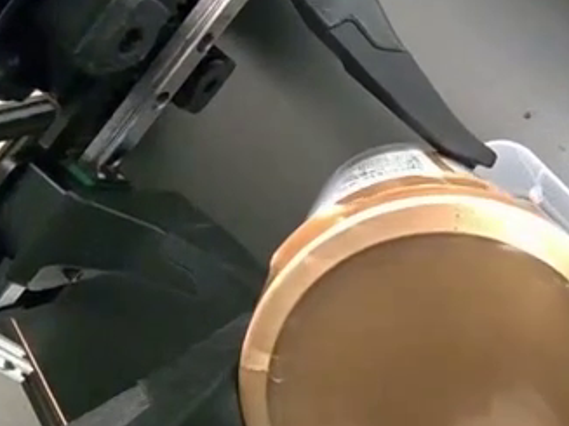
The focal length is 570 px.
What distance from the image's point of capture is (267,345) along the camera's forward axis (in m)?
0.076

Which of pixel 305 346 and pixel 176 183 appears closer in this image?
pixel 305 346

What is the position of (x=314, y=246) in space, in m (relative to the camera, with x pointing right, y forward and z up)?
(0.004, 0.071, -0.004)

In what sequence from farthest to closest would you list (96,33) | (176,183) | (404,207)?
(176,183)
(96,33)
(404,207)

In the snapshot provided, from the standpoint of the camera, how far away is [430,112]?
0.450 feet

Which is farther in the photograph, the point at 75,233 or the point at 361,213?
the point at 75,233

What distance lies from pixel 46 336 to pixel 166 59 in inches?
17.58

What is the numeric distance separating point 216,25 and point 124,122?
3.6 centimetres

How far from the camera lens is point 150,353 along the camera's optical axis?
0.472 meters

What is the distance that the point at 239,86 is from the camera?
0.476 metres

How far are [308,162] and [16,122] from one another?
287mm

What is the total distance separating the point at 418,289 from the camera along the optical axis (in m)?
0.073

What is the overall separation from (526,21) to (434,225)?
0.352 meters

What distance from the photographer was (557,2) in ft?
1.165

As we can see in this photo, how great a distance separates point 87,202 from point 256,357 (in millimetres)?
83

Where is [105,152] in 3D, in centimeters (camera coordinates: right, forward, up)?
(-4.7, 16.2, 1.6)

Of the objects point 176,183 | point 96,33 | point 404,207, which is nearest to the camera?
point 404,207

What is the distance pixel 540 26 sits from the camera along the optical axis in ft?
1.173

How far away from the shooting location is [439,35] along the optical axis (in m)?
0.394

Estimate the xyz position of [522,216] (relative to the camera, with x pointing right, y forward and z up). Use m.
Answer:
(0.030, 0.068, 0.000)

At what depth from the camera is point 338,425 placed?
0.078 meters
